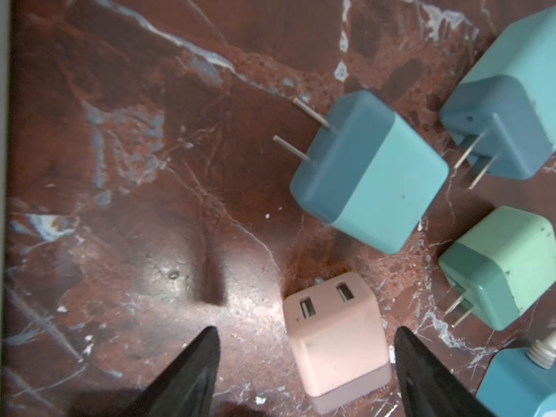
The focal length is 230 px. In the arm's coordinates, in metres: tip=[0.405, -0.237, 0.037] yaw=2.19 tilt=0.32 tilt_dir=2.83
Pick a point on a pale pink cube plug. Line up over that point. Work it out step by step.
Pale pink cube plug: pixel (334, 340)
Spot straight below the gripper: (306, 339)
Error right in the image ≈ 0.011 m
Error up in the image ≈ -0.002 m
Image right, in the arm's axes = (cos(yaw), sin(yaw)) = (cos(2.19), sin(2.19)) = (-0.580, 0.814)
Image up, in the arm's axes = (-sin(yaw), cos(yaw)) = (-0.814, -0.580)
Move = error right × image right + error up × image up = 0.011 × (-0.580, 0.814) + (-0.002) × (-0.814, -0.580) = (-0.005, 0.010) m
Goal = tip + move = (0.405, -0.237) + (-0.005, 0.010) = (0.400, -0.227) m
Distance to move = √((-0.005)² + 0.010²) = 0.011 m
Lined up already (within 0.02 m)? 0.011 < 0.02, so yes
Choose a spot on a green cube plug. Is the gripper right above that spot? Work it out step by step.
Green cube plug: pixel (502, 266)
Spot straight below the gripper: (306, 339)
Error right in the image ≈ 0.091 m
Error up in the image ≈ 0.020 m
Image right, in the arm's axes = (cos(yaw), sin(yaw)) = (cos(2.19), sin(2.19)) = (-0.580, 0.814)
Image up, in the arm's axes = (-sin(yaw), cos(yaw)) = (-0.814, -0.580)
Move = error right × image right + error up × image up = 0.091 × (-0.580, 0.814) + 0.020 × (-0.814, -0.580) = (-0.069, 0.062) m
Goal = tip + move = (0.405, -0.237) + (-0.069, 0.062) = (0.336, -0.175) m
Distance to move = √((-0.069)² + 0.062²) = 0.093 m
Lined up (within 0.02 m)? 0.093 ≥ 0.02, so no
